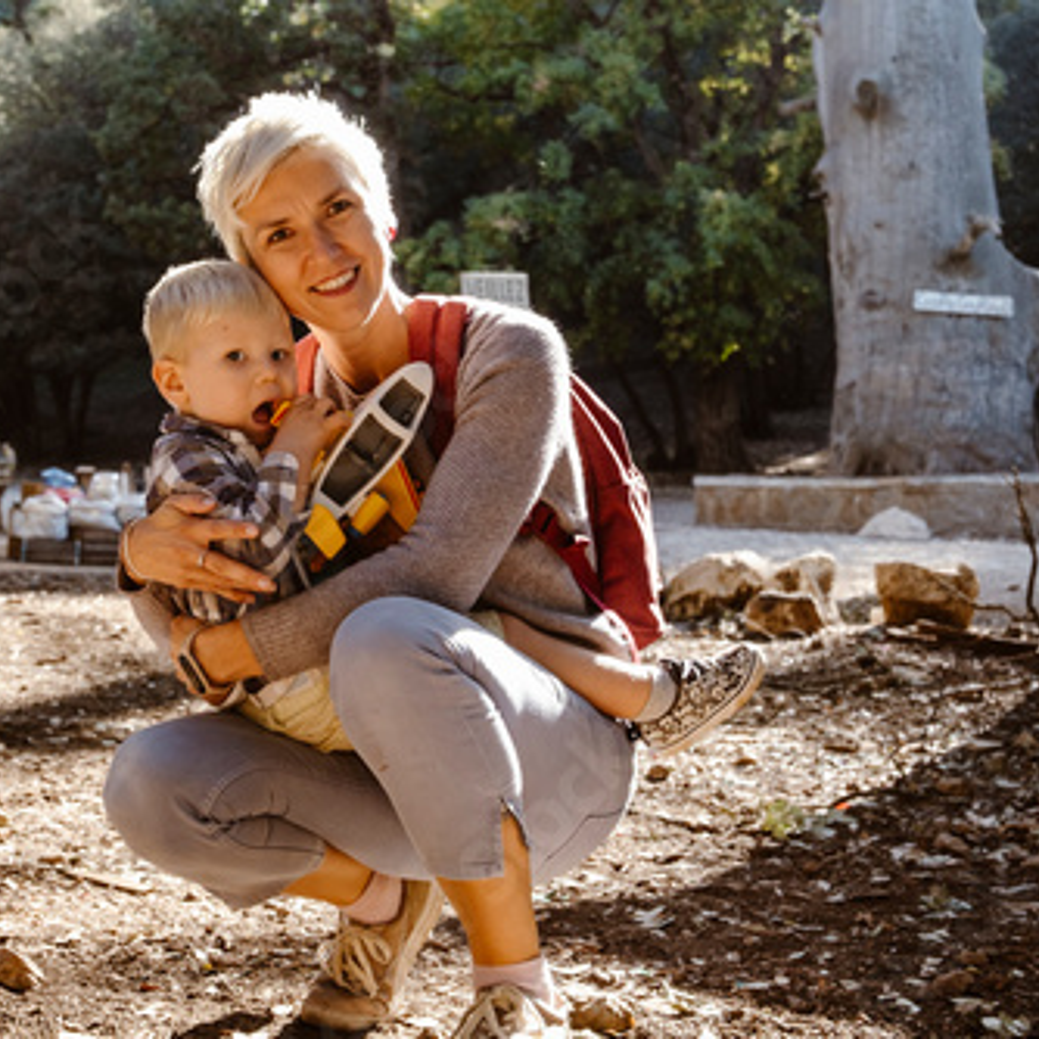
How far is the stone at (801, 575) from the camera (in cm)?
800.8
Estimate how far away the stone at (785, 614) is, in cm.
731.6
